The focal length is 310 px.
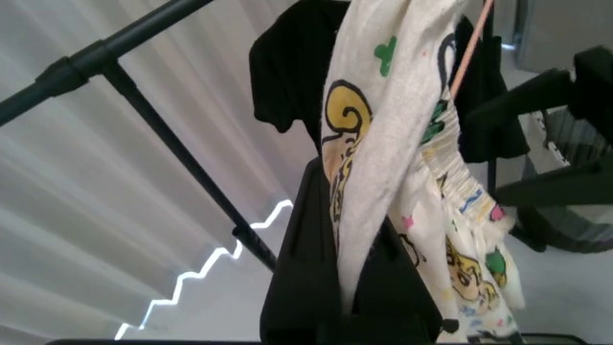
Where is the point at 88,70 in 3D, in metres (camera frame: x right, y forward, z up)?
(-0.247, 0.352, 0.120)

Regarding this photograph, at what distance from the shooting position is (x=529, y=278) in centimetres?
101.0

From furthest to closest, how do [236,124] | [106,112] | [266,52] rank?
[236,124]
[106,112]
[266,52]

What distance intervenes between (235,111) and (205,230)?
58.1cm

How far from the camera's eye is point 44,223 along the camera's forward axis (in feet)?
3.461

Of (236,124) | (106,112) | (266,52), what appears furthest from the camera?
(236,124)

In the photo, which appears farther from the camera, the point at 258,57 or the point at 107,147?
the point at 107,147

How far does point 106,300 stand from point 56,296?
7.13 inches

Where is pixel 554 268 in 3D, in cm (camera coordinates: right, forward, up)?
(82.0, 100.3, -30.8)

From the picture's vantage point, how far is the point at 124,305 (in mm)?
1361

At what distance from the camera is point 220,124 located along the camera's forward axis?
1244 mm

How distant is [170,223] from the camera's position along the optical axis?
1341 mm

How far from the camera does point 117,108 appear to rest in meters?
1.038

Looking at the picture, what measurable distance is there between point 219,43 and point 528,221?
1242mm

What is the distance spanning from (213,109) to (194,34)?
273 mm

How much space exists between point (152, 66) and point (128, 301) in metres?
1.026

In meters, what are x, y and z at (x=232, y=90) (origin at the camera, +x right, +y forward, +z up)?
(-0.275, 1.193, 0.324)

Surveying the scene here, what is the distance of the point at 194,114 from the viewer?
3.859 feet

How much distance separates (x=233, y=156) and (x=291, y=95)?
752mm

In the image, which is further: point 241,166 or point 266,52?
point 241,166

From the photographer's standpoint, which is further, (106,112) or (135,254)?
(135,254)

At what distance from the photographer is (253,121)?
130.4cm

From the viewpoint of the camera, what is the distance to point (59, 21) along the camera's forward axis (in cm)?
84.2
